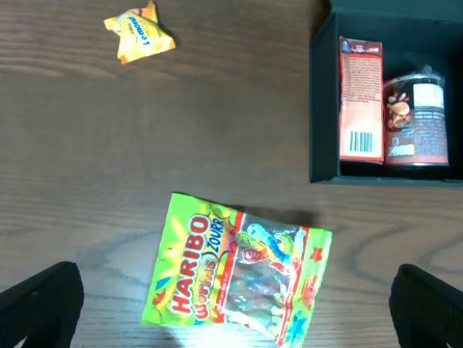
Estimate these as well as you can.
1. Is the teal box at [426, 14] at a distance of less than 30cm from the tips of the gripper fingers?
nope
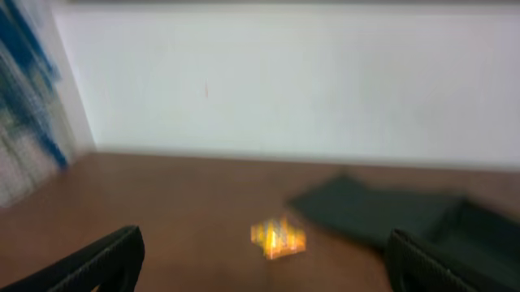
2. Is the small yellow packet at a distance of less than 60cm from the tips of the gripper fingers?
yep
